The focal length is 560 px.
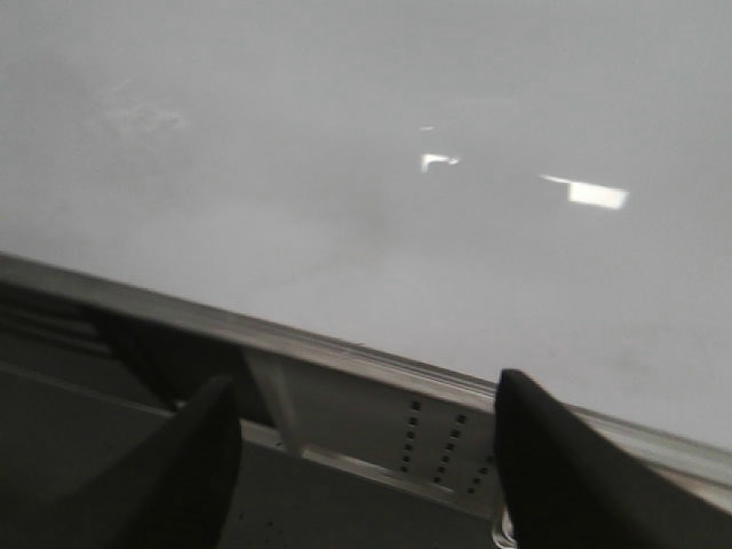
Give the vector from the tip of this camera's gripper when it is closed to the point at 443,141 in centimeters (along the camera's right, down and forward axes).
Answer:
(3.6, -9.3, 16.4)

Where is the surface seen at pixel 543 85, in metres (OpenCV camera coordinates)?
(0.081, -0.083, 0.263)

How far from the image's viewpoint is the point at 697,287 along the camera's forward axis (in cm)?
27.5

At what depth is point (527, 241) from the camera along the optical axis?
11.29 inches

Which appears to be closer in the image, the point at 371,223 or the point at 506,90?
the point at 506,90

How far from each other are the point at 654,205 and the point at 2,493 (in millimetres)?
1209

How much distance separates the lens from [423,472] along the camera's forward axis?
64.3cm

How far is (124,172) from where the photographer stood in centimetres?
32.9

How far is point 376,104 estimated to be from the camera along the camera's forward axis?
11.16 inches

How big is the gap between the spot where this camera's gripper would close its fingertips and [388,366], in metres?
0.208

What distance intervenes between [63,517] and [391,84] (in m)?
0.247

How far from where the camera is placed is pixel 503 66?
10.41 inches

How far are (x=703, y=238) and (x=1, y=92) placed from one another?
1.279ft

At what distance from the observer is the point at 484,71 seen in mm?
267

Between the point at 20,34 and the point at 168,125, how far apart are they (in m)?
0.099

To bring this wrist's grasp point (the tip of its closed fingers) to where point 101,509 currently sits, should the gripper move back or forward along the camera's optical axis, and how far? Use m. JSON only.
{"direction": "back", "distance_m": 0.049}

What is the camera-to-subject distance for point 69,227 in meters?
0.348

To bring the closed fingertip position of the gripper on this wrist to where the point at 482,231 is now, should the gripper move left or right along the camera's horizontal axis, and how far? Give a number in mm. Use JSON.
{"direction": "right", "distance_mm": 57}

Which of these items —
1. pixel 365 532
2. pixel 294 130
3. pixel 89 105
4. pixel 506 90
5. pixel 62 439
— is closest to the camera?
pixel 506 90

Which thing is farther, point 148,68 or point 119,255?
point 119,255

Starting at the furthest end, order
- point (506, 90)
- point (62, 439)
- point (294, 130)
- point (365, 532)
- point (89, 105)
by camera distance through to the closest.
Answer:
point (62, 439)
point (365, 532)
point (89, 105)
point (294, 130)
point (506, 90)

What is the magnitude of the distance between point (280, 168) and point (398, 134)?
0.068m

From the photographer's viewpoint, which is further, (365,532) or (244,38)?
(365,532)

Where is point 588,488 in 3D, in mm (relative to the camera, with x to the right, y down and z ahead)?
(29, 30, 74)

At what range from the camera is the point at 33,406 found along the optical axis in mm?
1117

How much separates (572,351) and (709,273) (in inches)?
2.94

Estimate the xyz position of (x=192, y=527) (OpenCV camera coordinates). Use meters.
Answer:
(-0.027, 0.040, 0.086)
